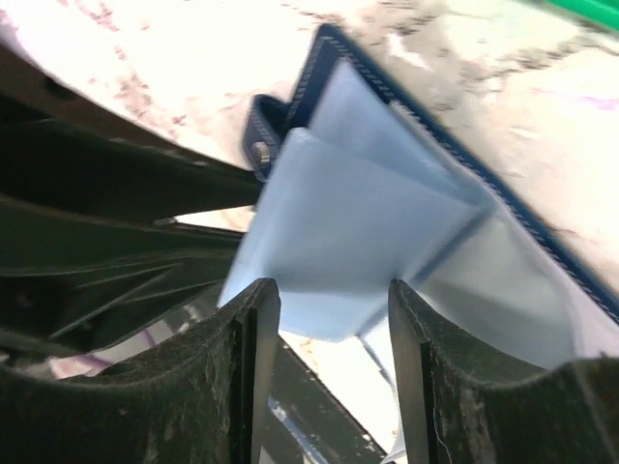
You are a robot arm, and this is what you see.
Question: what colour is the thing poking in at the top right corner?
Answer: it's bright green.

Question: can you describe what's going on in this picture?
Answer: two ribbed gripper fingers reach in from the bottom edge, close to a thin, flexible flap that's lifted up. other dark mechanical-looking parts come in from the left, and everything is over a pale surface with speckled markings.

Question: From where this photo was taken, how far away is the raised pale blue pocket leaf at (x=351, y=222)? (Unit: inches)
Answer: 5.1 inches

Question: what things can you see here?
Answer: i can see black gripper fingers, a pale blue flap with a dark blue edged piece behind it, some long black parts on the left, a speckled pale surface and a bit of a green object.

